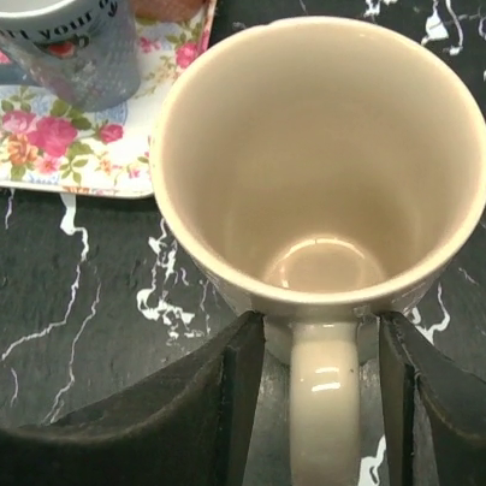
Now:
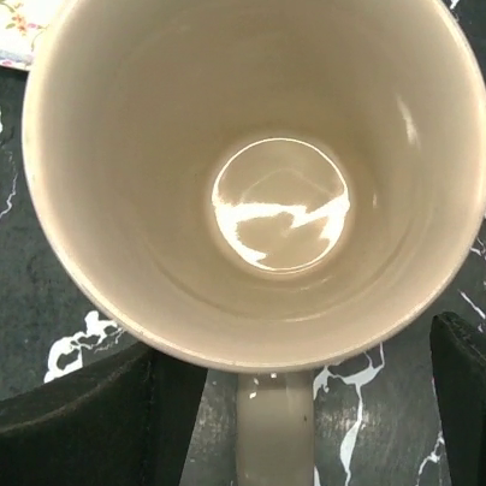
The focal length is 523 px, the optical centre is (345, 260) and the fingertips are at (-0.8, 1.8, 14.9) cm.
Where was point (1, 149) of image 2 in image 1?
[88, 265]
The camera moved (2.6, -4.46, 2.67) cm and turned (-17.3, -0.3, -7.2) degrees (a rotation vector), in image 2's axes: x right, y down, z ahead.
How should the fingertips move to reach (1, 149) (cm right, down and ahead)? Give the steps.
Same point in image 1: (88, 265)
Lens distortion: small
With the camera's turn undone = (88, 265) rotated by (17.3, 0.3, 7.2) degrees = (89, 68)
Parallax in x = 89 - 1 = 88 px
Pixels from centre = 89 - 345 = -256 px
Depth = (focal length * move right - pixels from centre * move ahead) / parallax = (523 * 2.6 - (-256) * 2.67) / 88 = (1359.8 - (-683.52)) / 88 = 2043.32 / 88 = 23.2 cm
Right of the camera ~ -15.4 cm
Down from the camera ~ -5.0 cm
From the fingertips = (right, down, depth) - fingertips = (-15.4, -5.0, 23.2) - (-0.8, 1.8, 14.9) = (-14.6, -6.8, 8.3) cm
Between the fingers? no
